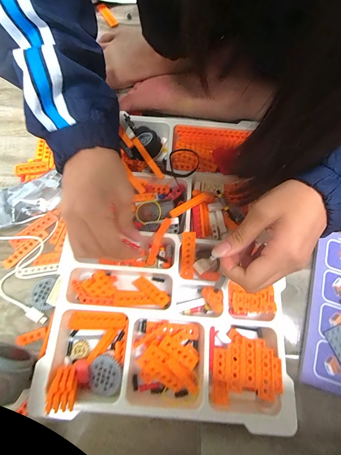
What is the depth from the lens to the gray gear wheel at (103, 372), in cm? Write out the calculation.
Edges: (105, 352), (105, 397)
Real size across the line of sight: about 4.9 cm
Size in the image = 397 - 352 = 45 px
Focal length: about 230 px
Depth = focal length * real size / size in the image = 230 * 4.9 / 45 = 25.0 cm
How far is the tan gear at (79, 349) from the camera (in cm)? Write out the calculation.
Edges: (80, 339), (80, 358)
Real size across the line of sight: about 2.2 cm
Size in the image = 358 - 339 = 19 px
Depth = focal length * real size / size in the image = 230 * 2.2 / 19 = 26.6 cm
